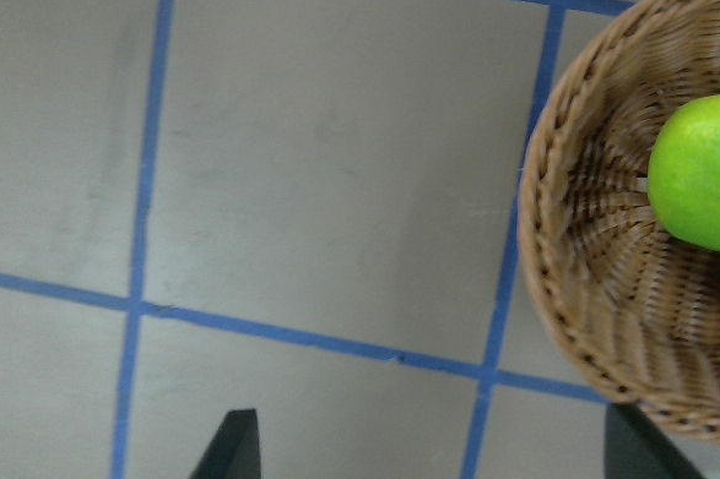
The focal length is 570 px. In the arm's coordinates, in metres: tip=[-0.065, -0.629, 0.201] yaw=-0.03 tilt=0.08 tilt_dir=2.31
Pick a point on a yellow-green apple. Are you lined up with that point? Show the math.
Yellow-green apple: pixel (718, 172)
Where the gripper would land: (425, 288)
Error right in the picture ~ 0.144 m
Error up in the picture ~ 0.068 m
Picture right, in the arm's axes = (cos(yaw), sin(yaw)) = (cos(-0.03), sin(-0.03)) = (1.000, -0.030)
Picture up, in the arm's axes = (-sin(yaw), cos(yaw)) = (0.030, 1.000)
Move = error right * picture right + error up * picture up = 0.144 * (1.000, -0.030) + 0.068 * (0.030, 1.000) = (0.146, 0.064) m
Target = tip + move = (-0.065, -0.629) + (0.146, 0.064) = (0.081, -0.565) m
Distance to move = sqrt(0.146**2 + 0.064**2) = 0.159 m
Lined up (within 0.02 m)? 0.159 >= 0.02, so no
